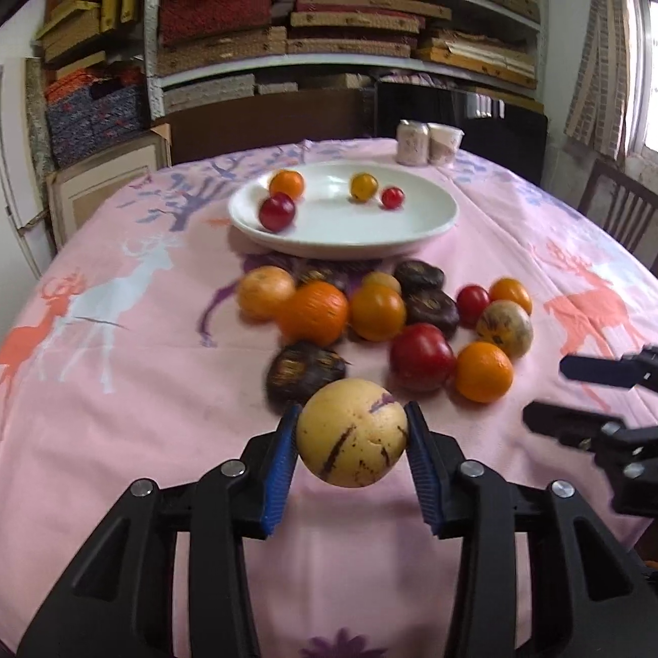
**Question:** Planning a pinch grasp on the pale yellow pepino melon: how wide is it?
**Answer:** Approximately 37 millimetres

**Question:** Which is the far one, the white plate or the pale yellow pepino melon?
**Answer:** The white plate

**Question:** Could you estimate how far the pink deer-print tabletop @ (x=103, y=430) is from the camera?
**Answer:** Approximately 143 millimetres

